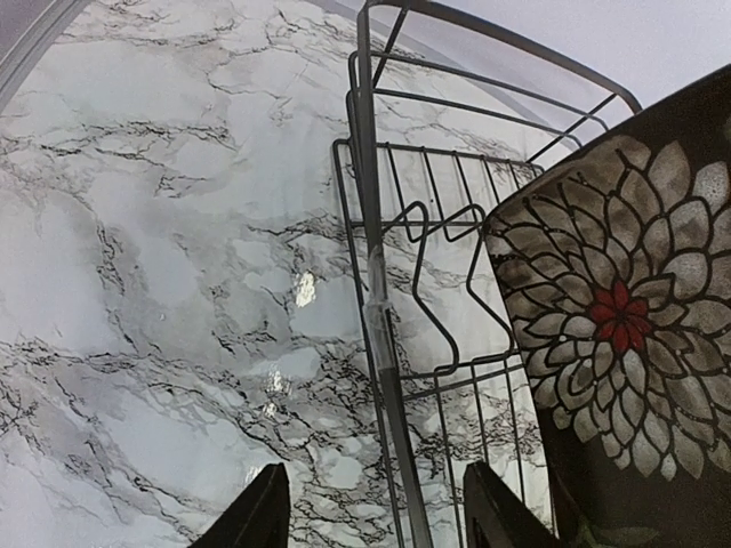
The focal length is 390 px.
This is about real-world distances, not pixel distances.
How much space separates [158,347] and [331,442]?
0.11 m

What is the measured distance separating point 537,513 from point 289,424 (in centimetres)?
22.4

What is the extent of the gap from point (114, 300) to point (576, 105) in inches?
17.57

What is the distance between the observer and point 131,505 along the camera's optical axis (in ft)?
0.52

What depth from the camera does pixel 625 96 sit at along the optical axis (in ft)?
0.77

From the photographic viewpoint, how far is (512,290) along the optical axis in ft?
0.52

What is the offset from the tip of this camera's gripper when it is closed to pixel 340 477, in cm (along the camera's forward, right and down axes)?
(11.7, -2.0, 6.3)

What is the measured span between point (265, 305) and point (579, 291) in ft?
0.53

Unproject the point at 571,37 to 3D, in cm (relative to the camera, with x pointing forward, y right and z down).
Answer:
(27.5, 18.5, -22.7)

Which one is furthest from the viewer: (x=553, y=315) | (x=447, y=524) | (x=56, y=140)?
(x=447, y=524)

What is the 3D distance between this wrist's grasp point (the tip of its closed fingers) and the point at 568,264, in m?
0.10

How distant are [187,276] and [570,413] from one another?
206mm

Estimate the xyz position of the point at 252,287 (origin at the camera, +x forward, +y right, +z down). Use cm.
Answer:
(21.2, -6.8, 0.3)

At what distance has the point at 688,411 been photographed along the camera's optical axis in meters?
0.09

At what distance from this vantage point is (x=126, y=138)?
7.64 inches

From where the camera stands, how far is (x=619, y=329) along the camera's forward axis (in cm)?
12.0

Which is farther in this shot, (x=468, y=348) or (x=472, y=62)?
(x=472, y=62)

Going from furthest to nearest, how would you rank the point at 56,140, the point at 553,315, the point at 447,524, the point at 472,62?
the point at 472,62, the point at 447,524, the point at 56,140, the point at 553,315

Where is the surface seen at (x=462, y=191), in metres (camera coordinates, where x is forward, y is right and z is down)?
(0.288, 0.070, -0.071)

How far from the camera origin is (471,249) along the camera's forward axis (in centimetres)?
28.0

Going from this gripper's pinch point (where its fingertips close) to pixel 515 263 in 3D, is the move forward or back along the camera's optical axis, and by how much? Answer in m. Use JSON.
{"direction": "forward", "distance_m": 0.059}

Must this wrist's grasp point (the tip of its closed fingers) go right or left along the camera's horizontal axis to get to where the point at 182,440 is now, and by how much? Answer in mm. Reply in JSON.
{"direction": "left", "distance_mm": 103}

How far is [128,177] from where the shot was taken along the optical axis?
192 mm

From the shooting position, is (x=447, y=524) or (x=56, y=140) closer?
(x=56, y=140)

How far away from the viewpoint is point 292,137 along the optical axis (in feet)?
0.79

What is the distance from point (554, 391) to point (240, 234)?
185 millimetres

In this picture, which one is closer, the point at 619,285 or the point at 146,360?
the point at 619,285
